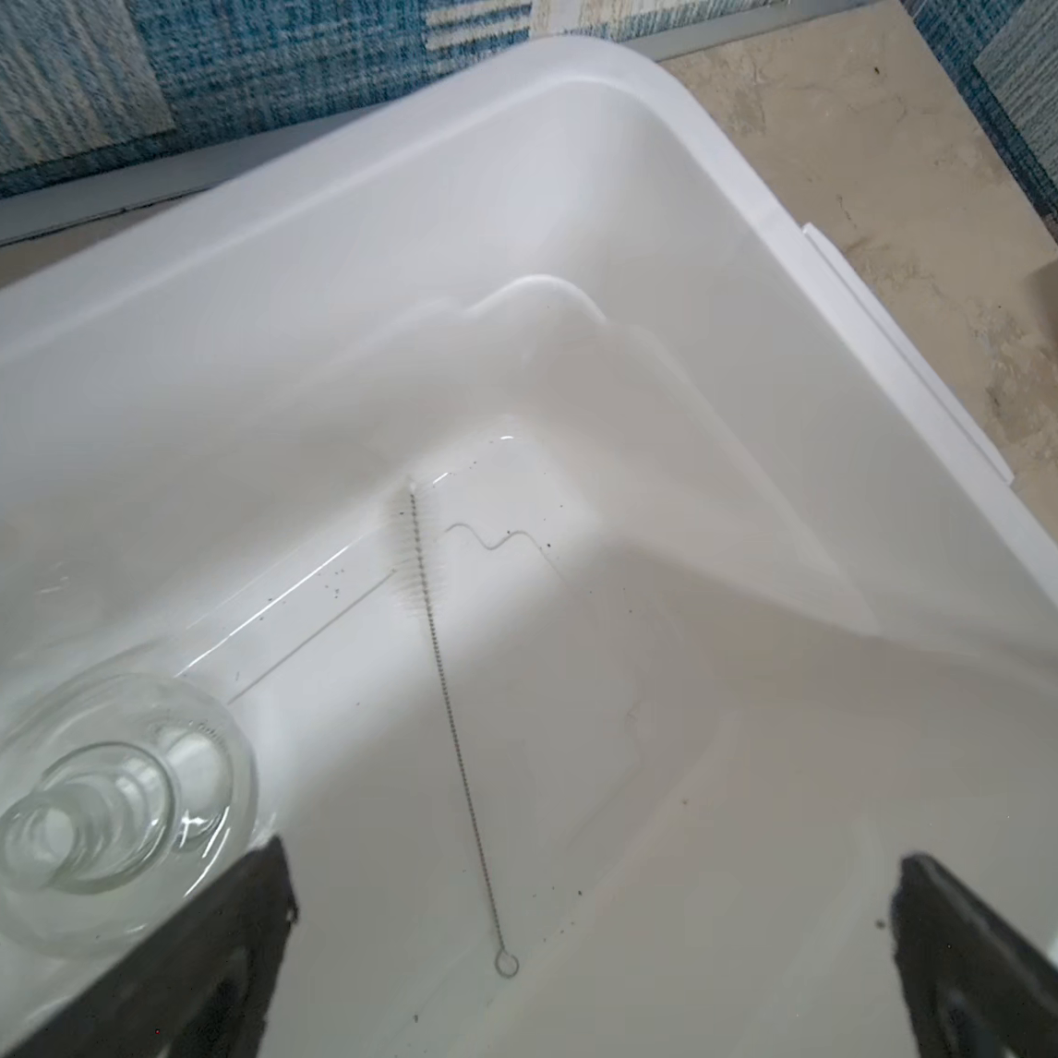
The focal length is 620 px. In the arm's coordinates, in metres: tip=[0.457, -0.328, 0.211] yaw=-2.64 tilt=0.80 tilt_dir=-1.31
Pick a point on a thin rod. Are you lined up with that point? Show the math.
Thin rod: pixel (451, 708)
Where the gripper would land if it went straight down: (481, 799)
Error right in the picture ~ -0.015 m
Error up in the picture ~ 0.035 m
Picture right, in the arm's axes = (cos(yaw), sin(yaw)) = (cos(-2.64), sin(-2.64)) = (-0.877, -0.481)
Picture up, in the arm's axes = (-sin(yaw), cos(yaw)) = (0.481, -0.877)
Move = error right * picture right + error up * picture up = -0.015 * (-0.877, -0.481) + 0.035 * (0.481, -0.877) = (0.030, -0.023) m
New position = tip + move = (0.457, -0.328) + (0.030, -0.023) = (0.487, -0.351) m
Length of the move = sqrt(0.030**2 + (-0.023)**2) = 0.038 m
Lined up (within 0.02 m)? 0.038 >= 0.02, so no
